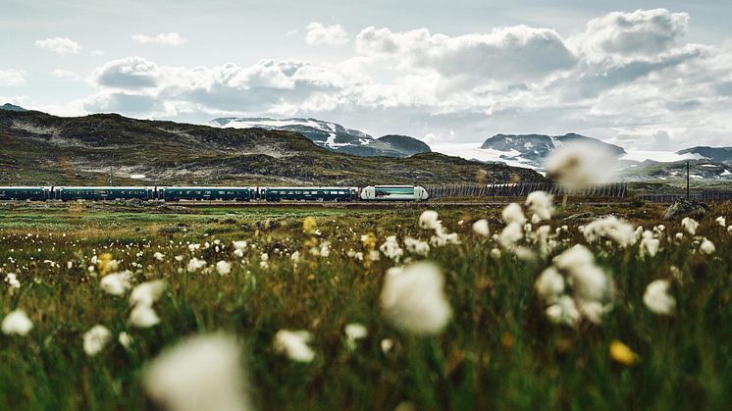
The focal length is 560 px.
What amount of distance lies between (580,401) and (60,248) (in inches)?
798

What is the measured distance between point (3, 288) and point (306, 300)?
5.03m

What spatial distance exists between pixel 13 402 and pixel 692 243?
603cm

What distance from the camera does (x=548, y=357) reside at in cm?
276

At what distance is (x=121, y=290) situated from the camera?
3.90 metres

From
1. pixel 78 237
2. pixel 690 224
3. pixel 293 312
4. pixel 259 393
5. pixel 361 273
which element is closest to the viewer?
pixel 259 393

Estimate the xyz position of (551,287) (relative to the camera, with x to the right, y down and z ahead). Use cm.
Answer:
(95, 42, 286)

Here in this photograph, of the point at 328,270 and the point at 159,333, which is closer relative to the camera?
the point at 159,333

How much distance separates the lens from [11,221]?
45.8m

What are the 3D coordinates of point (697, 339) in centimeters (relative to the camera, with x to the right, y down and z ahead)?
(151, 61, 256)

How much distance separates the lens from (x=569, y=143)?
461 centimetres

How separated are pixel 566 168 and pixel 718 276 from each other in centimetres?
127

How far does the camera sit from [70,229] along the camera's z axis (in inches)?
1393

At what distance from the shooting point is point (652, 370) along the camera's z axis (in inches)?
91.2

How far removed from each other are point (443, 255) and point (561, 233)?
147 inches

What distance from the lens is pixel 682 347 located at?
260cm

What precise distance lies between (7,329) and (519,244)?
4.30 metres

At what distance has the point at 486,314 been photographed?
3.34m

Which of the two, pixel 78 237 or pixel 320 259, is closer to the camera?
pixel 320 259

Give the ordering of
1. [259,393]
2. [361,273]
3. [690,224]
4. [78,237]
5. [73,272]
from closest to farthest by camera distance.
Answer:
[259,393]
[361,273]
[690,224]
[73,272]
[78,237]

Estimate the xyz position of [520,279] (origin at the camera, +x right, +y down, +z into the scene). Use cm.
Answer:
(106, 51, 386)

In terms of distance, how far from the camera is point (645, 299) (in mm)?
2922

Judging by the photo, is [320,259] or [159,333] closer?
[159,333]
